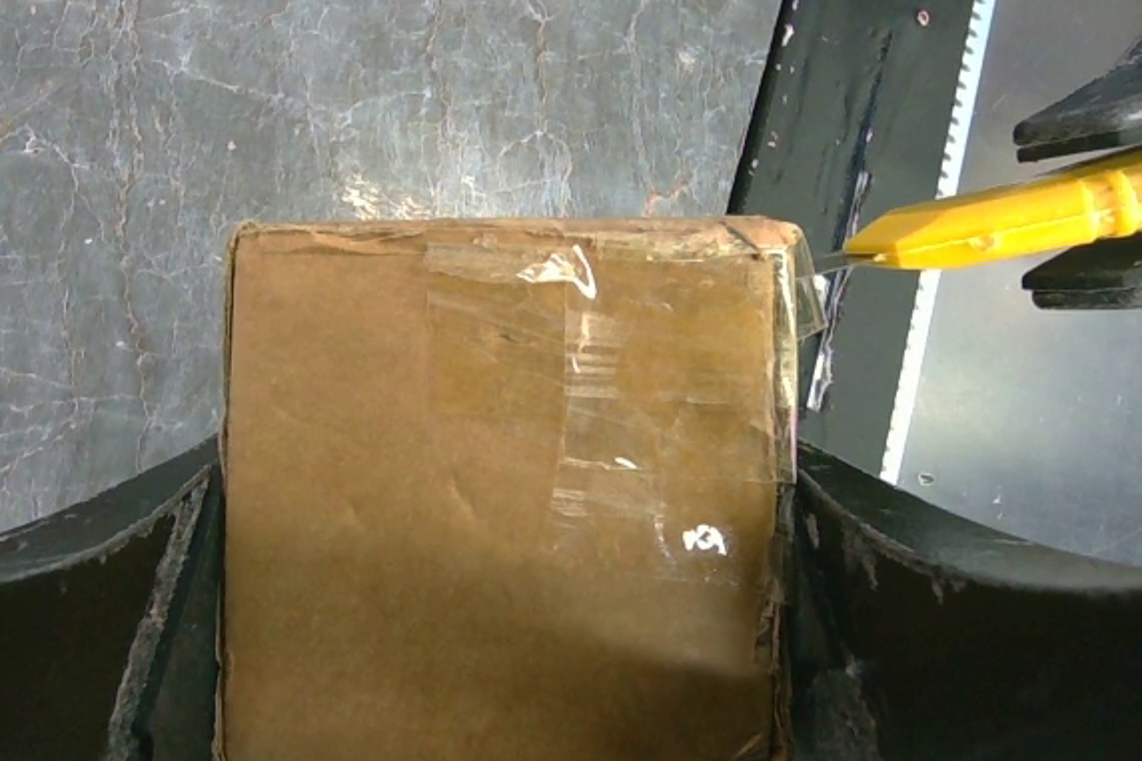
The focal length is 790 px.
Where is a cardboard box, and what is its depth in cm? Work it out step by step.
Position in the image: (510, 446)
Opposite edges: (229, 493), (782, 503)
Apparent size = √((782 - 229)² + (503 - 493)²) = 553 px
True size ≈ 6.7 cm
Depth = focal length · true size / apparent size = 790 · 6.7 / 553 = 9.6 cm
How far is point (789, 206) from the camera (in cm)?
38.9
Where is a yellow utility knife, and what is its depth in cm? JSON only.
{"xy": [1087, 202], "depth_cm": 9.3}
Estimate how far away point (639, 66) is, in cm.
36.8
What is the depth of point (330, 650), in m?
0.093
